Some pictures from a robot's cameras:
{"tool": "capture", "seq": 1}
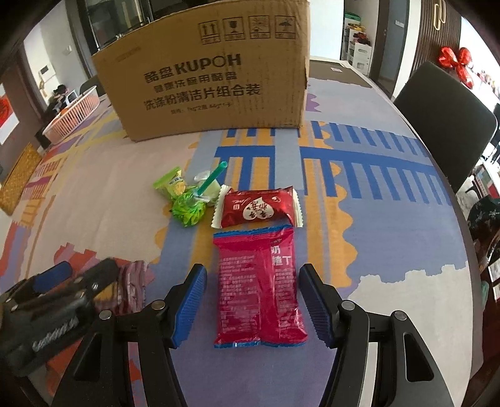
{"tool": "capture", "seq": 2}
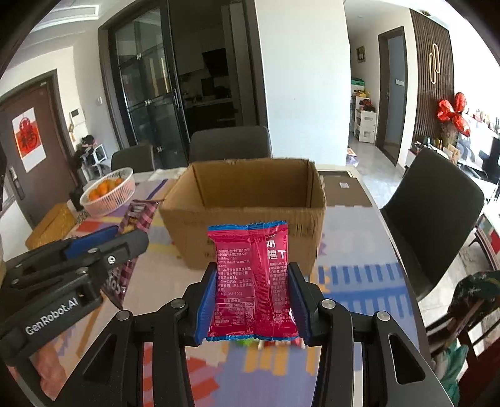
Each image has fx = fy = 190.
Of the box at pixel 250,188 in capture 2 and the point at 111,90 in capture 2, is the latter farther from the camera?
yes
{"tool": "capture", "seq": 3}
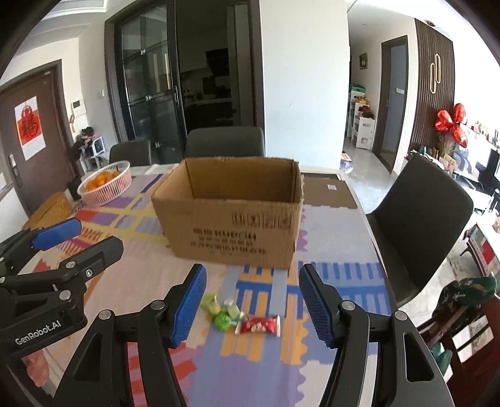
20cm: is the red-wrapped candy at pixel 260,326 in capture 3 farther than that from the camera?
yes
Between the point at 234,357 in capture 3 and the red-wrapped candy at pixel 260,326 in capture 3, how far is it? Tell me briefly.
Approximately 6.1cm.
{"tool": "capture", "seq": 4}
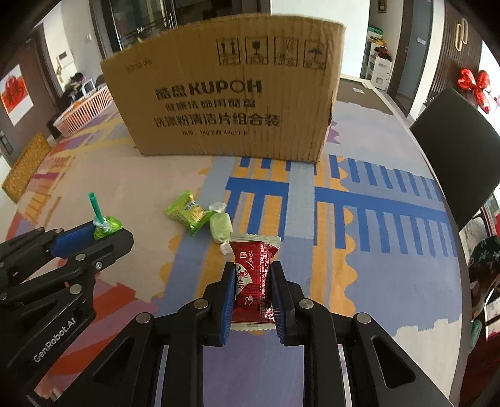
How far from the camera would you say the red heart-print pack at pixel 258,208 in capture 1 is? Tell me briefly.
Looks like 13.2cm.
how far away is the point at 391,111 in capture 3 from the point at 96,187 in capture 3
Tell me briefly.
~380.1cm
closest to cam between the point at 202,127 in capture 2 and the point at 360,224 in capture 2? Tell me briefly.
I'd say the point at 360,224 in capture 2.
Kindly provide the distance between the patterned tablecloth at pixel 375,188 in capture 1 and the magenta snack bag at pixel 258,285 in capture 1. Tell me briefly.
Approximately 13.9cm.
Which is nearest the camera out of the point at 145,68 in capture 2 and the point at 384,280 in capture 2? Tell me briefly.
The point at 384,280 in capture 2 is closest.
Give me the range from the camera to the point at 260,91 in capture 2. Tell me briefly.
I'd say 112.5cm.
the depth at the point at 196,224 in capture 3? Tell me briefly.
The depth is 28.9cm.
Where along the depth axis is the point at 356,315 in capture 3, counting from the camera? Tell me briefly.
Estimated at 6.5cm.
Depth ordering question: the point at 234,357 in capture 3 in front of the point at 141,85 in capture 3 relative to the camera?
yes
